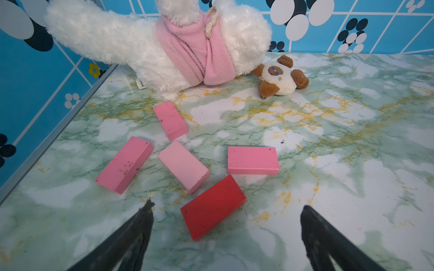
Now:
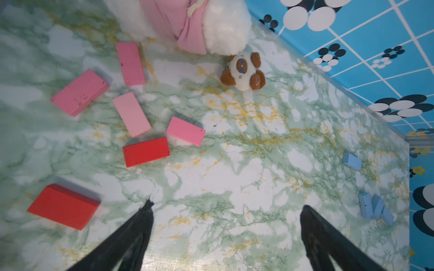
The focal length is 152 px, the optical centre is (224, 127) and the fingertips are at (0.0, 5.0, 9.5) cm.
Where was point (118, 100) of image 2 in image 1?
[164, 153]
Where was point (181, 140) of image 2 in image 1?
[251, 176]
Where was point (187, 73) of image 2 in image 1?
[224, 107]
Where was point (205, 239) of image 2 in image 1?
out of view
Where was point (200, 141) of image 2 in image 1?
[277, 165]
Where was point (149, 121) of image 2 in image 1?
[204, 165]
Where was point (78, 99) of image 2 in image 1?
[123, 168]
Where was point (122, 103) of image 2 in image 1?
[169, 155]
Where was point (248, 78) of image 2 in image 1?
[288, 75]
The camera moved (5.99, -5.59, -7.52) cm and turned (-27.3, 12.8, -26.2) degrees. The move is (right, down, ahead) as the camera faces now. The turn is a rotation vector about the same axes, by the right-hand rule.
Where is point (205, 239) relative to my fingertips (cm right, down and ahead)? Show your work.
Match in image 1: out of view, so can't triangulate
Depth ≈ 26.7 cm
Right of the camera ≈ -3.3 cm
Down from the camera ≈ 18.6 cm
Offset = (right, down, depth) − fingertips = (-3.3, 18.6, 26.7) − (0.0, 5.0, 9.5) = (-3.3, 13.6, 17.2) cm
Would the fingertips close on that exact spot? no
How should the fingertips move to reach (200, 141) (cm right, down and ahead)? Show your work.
Match in image 1: (277, 165)
Lens distortion: small
Corrected for the turn = (277, 165) rotated by (27.3, -12.8, 26.2) degrees = (236, 104)
Disparity in y = 104 − 141 = -37 px
Pixels from centre = 104 − 127 = -23 px
Depth = (focal length × move down − pixels from centre × move ahead) / disparity = (152 × (-5.59) − (-23) × (-7.52)) / (-37) = (-849.68 − 172.96) / (-37) = -1022.64 / (-37) = 27.6 cm
Right of the camera ≈ -4.3 cm
Down from the camera ≈ 2.4 cm
Offset = (right, down, depth) − fingertips = (-4.3, 2.4, 27.6) − (0.0, 5.0, 9.5) = (-4.3, -2.6, 18.1) cm
Would the fingertips close on that exact spot? no
